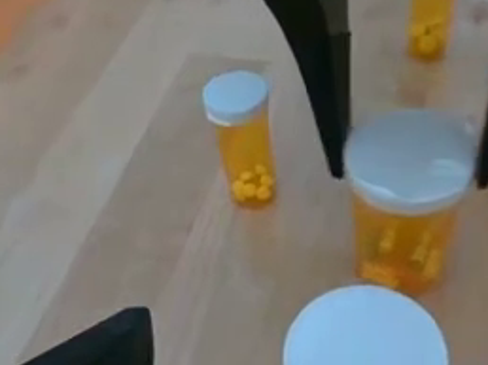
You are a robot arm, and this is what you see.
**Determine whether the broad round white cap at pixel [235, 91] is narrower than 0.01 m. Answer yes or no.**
No.

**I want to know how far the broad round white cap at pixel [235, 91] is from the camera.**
Approximately 24 cm.

